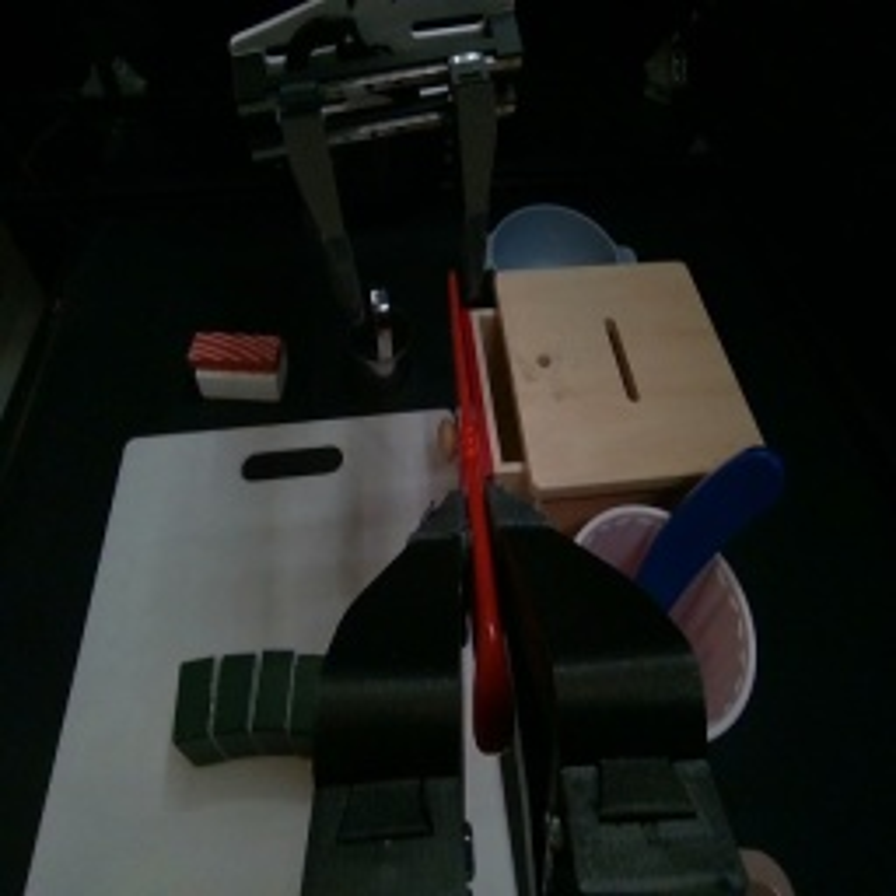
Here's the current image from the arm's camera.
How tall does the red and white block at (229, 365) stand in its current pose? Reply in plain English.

It stands 3.4 cm high.

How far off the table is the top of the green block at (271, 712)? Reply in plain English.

It reaches 3.7 cm.

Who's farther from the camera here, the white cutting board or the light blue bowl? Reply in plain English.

The farther one is the light blue bowl.

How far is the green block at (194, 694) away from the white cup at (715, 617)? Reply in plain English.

Looks like 30.4 cm.

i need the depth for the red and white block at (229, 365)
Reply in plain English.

I'd say 45.5 cm.

